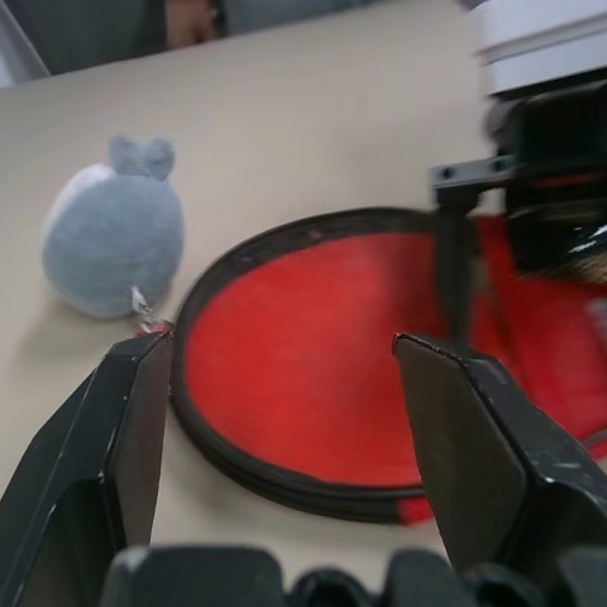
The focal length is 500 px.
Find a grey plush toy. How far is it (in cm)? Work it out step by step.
Position in the image: (113, 230)
Edge pixels: (46, 227), (182, 227)
Apparent size = 182 − 46 = 136 px
Actual size ≈ 7.4 cm
Distance = focal length × actual size ÷ apparent size = 500 × 7.4 ÷ 136 = 27.2 cm
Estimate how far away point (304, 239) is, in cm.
29.8
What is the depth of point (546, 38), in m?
0.156
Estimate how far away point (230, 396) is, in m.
0.237
